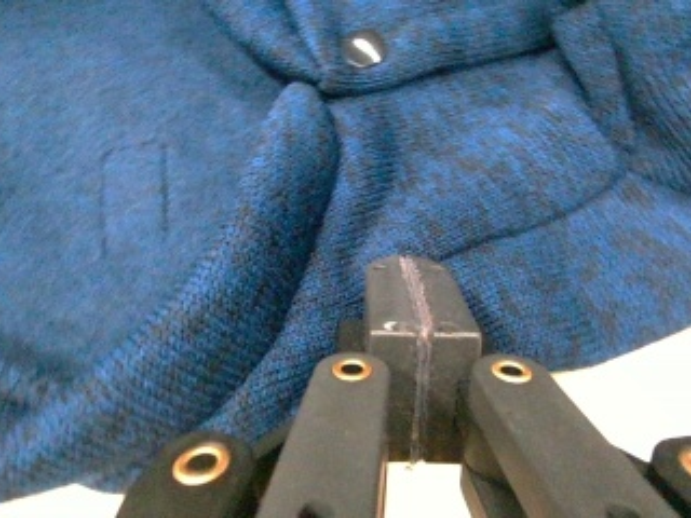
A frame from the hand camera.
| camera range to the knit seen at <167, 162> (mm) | 124 |
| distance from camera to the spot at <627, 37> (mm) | 117 |
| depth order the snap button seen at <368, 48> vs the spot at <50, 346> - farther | snap button seen at <368, 48> |
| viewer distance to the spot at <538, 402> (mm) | 61 |
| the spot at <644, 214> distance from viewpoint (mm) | 110 |
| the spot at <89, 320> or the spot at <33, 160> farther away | spot at <33, 160> |
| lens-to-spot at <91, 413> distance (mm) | 90 |
